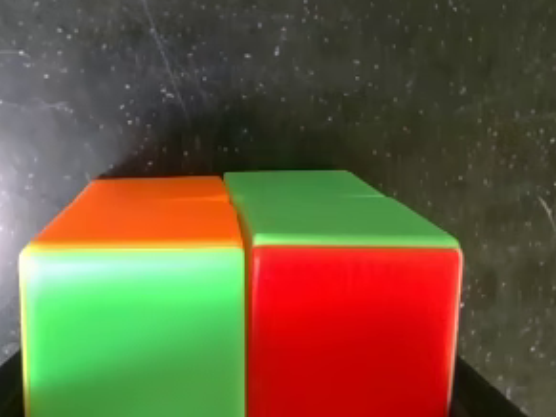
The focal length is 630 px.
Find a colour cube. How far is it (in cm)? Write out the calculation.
Position in the image: (276, 257)
Opposite edges: (21, 331), (455, 331)
Size in pixels = 455 − 21 = 434 px
Physical size ≈ 5.0 cm
Distance = focal length × physical size ÷ size in pixels = 630 × 5.0 ÷ 434 = 7.3 cm
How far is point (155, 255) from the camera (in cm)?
7.1
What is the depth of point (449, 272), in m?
0.072
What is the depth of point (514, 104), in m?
0.125
